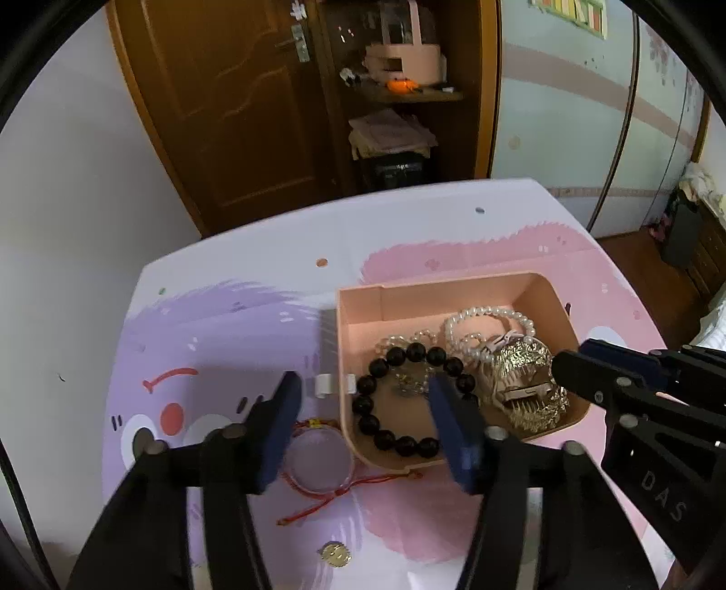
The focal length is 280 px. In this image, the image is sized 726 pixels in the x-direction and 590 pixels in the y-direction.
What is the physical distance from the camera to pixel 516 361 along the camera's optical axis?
0.174 m

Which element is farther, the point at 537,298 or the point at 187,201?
the point at 187,201

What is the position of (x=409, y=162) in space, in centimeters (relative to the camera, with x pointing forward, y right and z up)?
(93.2, 18.2, 54.3)

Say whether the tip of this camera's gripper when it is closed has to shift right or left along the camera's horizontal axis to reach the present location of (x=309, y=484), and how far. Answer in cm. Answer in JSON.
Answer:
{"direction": "left", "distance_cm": 3.7}

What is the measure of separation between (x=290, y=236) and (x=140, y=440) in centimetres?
29.4

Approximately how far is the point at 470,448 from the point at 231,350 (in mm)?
235

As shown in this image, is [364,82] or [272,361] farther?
[364,82]

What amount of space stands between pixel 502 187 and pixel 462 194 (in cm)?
7.9

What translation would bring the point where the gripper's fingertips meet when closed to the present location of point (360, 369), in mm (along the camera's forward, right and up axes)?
(87, -1, -14)

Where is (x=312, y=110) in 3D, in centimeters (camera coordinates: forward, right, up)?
(103.8, -22.4, 91.0)

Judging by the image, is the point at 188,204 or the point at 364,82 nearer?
the point at 364,82

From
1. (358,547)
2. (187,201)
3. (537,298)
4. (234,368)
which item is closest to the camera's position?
(358,547)

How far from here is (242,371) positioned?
0.231m

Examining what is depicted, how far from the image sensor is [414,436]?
18.3 cm

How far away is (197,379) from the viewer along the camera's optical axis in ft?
0.753

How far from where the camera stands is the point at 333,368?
22.5 centimetres

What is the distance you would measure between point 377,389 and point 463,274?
0.145m

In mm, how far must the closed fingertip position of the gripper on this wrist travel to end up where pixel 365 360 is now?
92

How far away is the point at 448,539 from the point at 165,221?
4.779 ft

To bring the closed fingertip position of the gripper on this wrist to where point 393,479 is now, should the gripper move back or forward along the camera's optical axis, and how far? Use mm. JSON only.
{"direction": "forward", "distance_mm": 37}

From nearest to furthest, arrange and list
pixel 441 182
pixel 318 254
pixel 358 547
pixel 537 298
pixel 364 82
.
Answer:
1. pixel 358 547
2. pixel 537 298
3. pixel 318 254
4. pixel 364 82
5. pixel 441 182

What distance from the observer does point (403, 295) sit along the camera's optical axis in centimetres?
21.5

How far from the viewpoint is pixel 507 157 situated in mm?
720

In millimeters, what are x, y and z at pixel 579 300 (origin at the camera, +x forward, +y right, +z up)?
(230, 232, 8)

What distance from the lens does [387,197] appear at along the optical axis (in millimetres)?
355

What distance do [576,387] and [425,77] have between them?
2.924 feet

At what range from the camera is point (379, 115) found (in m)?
1.020
